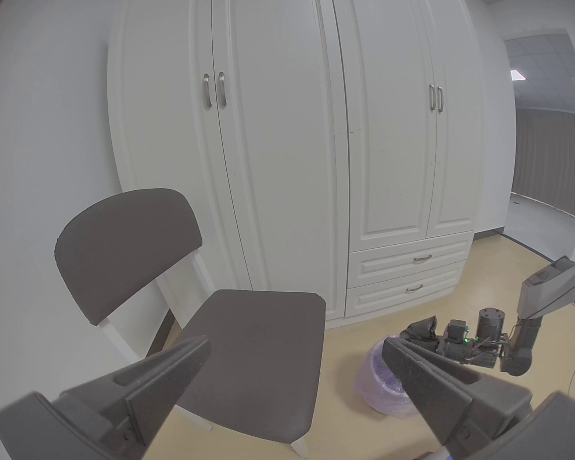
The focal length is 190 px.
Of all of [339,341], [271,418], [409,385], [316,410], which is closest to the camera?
[409,385]

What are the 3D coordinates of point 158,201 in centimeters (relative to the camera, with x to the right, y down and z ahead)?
(-32.5, -7.8, 43.0)

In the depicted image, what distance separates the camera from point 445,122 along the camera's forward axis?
0.578 m

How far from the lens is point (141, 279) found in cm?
34.9

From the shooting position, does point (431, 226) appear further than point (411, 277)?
No

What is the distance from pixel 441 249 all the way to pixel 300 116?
897 millimetres

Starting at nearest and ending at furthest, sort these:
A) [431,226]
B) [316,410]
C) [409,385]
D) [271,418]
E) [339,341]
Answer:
[409,385], [271,418], [316,410], [431,226], [339,341]

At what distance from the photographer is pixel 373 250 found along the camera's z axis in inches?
29.16

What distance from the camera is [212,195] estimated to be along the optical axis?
59.8cm

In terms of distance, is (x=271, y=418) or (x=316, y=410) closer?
(x=271, y=418)

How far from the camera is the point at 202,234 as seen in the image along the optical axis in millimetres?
640

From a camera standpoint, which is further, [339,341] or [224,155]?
[339,341]

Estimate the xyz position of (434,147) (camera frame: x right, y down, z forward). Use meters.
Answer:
(0.581, -0.345, 0.614)

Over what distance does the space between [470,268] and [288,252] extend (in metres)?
1.551

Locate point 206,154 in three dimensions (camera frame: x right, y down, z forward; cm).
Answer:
(-25.2, -23.6, 55.3)

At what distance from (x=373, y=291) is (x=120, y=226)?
0.957 metres

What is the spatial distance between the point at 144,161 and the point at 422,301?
147.3 cm

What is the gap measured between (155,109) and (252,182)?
1.322 feet

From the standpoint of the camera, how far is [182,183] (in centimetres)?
57.2

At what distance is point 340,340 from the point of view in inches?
32.22

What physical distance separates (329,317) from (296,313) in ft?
1.535

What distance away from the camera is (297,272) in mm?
735

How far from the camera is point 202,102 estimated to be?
0.496 metres
